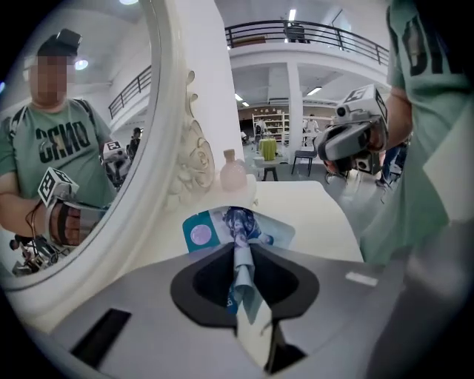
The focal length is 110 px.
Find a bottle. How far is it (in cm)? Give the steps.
Pixel: (232, 174)
Endpoints: (233, 149), (233, 190)
Size in the image = 190 − 149 = 41 px
Physical size ≈ 11.1 cm
Distance from the camera = focal length × physical size / size in the image = 110 × 11.1 / 41 = 29.8 cm
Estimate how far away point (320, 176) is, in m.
2.008
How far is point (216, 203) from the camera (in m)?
0.272
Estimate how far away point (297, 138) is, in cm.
222.1
